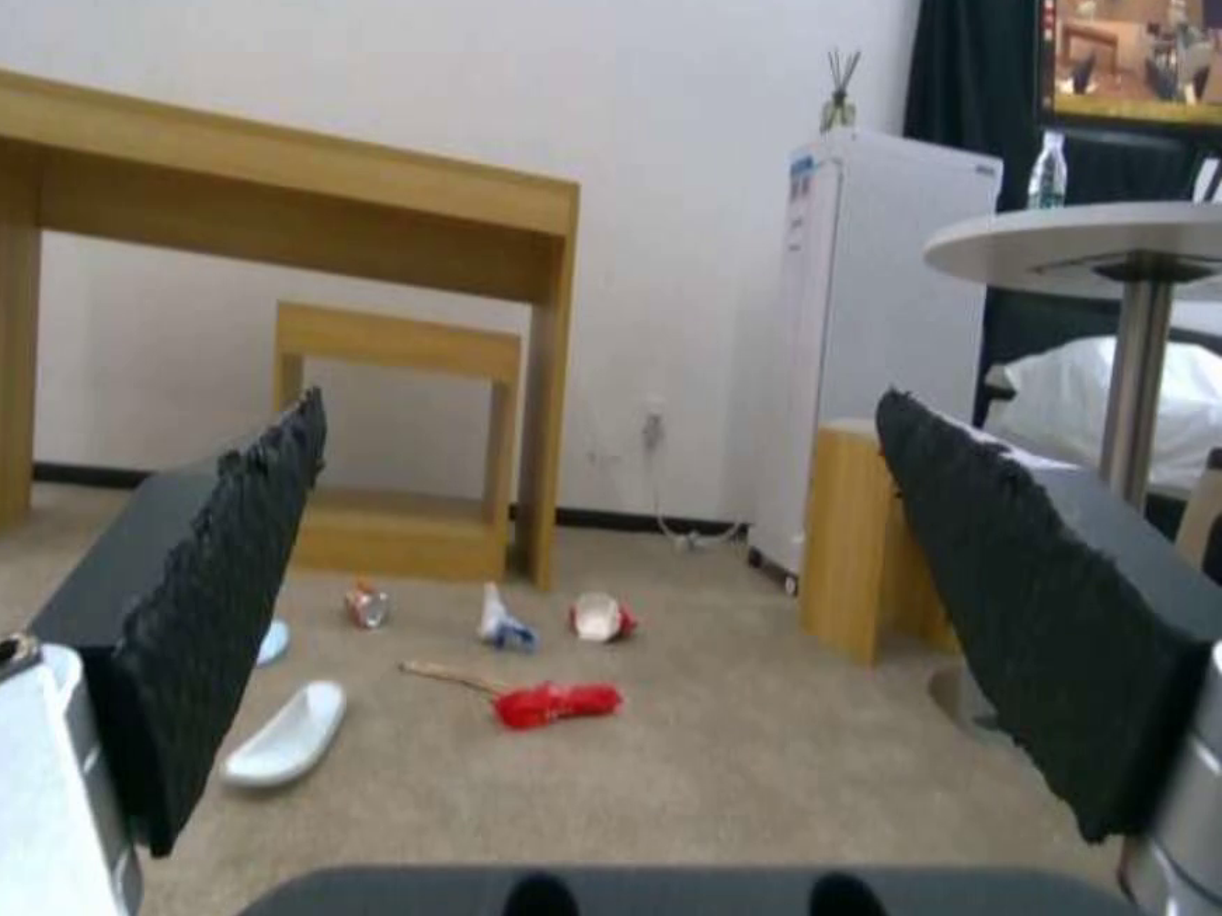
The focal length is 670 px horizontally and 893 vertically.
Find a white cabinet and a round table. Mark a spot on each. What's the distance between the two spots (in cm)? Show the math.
White cabinet: pixel (863, 340), depth ≈ 191.1 cm
Round table: pixel (1111, 246), depth ≈ 114.3 cm
Gap across the image ≈ 8.9 cm
Depth gap = 191.1 - 114.3 = 76.8 cm
Total distance = sqrt(gap across the image^2 + depth gap^2) = sqrt(8.9^2 + 76.8^2) = 77.3 cm
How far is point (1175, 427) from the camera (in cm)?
205.6
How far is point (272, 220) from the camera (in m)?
1.816
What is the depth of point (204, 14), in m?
2.039
